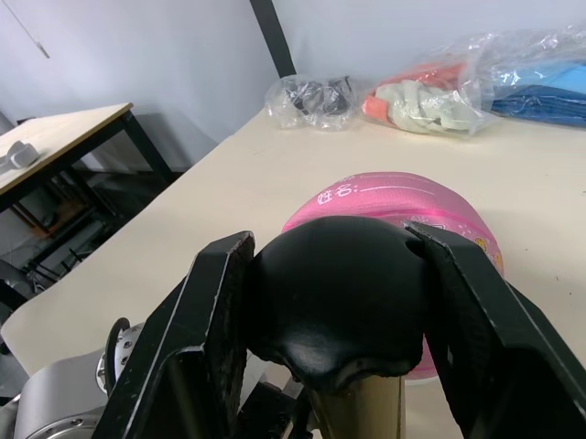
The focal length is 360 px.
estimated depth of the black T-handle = 0.07 m
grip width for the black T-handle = 0.04 m
